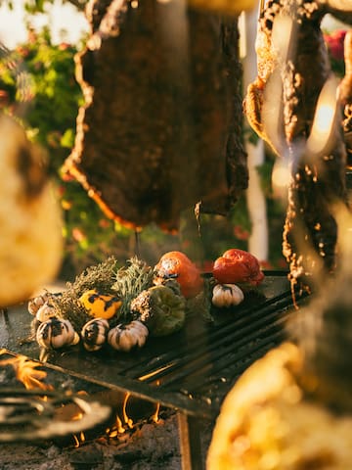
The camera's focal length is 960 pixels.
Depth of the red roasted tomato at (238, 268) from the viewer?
Around 139.2 cm.
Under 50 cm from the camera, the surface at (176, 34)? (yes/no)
No
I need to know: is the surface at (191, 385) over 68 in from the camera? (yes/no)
No
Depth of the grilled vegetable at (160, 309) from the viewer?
That's 125.6 cm.
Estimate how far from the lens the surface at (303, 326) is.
The camera is 75.3 cm from the surface at (303, 326).
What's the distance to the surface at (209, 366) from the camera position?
Its depth is about 109.7 cm.
